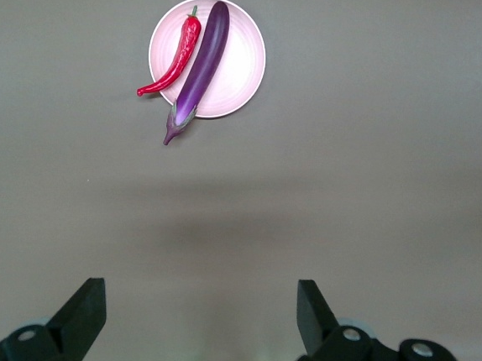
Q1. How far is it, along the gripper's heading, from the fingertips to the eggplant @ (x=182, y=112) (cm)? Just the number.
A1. 38.1

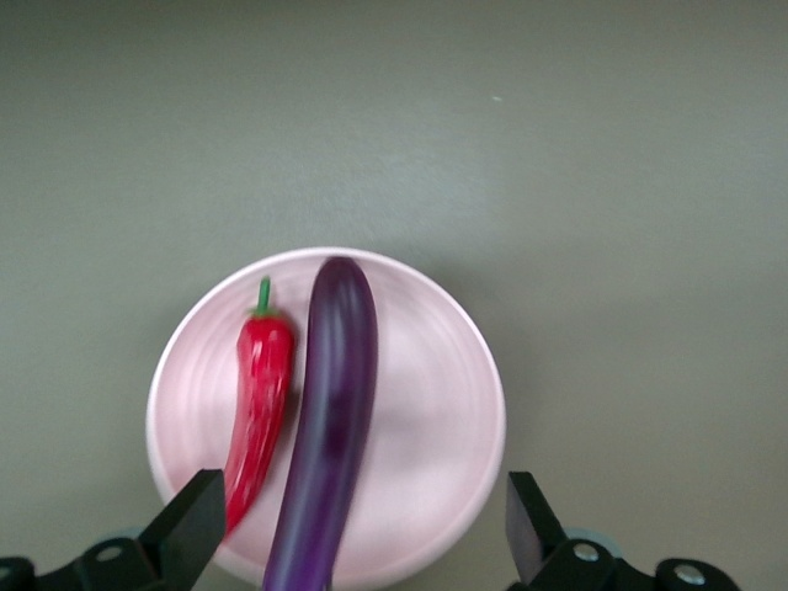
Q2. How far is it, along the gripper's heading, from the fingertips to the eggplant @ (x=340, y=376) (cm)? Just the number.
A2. 8.4

